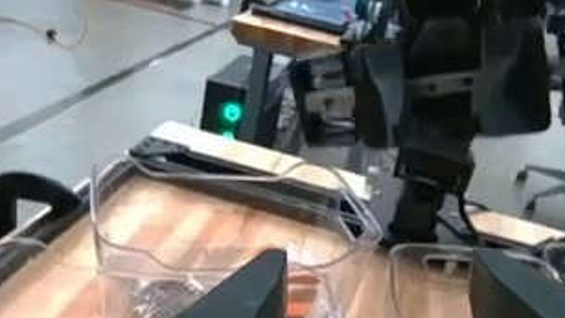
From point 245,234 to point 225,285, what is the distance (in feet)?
2.029

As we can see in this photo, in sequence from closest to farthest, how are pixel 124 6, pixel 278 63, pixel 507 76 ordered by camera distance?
pixel 507 76
pixel 278 63
pixel 124 6

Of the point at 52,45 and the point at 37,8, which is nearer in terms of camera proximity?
the point at 52,45

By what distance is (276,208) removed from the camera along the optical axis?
759 millimetres

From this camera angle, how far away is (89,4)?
189.54 inches

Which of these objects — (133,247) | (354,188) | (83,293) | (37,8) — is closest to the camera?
(83,293)

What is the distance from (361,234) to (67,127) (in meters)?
2.403

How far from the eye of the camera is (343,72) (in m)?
0.351

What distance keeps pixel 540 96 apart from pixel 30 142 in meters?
2.662

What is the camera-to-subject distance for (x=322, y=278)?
0.620m

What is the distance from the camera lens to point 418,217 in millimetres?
710

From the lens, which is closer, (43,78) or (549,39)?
(549,39)

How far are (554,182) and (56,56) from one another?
2.970 metres

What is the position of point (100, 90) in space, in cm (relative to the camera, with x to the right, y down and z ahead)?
(-97.4, -36.6, 331.5)

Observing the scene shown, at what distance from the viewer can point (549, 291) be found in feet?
0.268

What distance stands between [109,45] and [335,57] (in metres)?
3.922

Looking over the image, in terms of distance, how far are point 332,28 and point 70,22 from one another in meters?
2.976

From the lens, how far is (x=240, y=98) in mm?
2252

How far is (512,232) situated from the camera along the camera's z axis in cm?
77.3

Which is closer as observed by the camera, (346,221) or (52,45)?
(346,221)

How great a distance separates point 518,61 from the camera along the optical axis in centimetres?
29.7

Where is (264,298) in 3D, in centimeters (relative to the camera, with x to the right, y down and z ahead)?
(-0.2, 1.9, 8.3)

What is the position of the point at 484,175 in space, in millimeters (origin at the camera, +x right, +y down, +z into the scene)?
(1074, 88, 3075)
